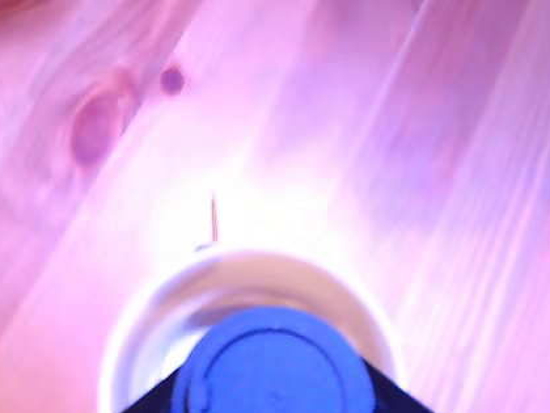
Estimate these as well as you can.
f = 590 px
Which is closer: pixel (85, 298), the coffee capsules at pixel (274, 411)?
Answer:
the coffee capsules at pixel (274, 411)
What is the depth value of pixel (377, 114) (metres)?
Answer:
approx. 0.274 m
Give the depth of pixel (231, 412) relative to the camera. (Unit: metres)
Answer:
approx. 0.094 m
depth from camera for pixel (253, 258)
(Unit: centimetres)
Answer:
approx. 16.8 cm
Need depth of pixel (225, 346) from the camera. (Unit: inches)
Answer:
approx. 3.9 in
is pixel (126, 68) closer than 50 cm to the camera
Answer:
yes
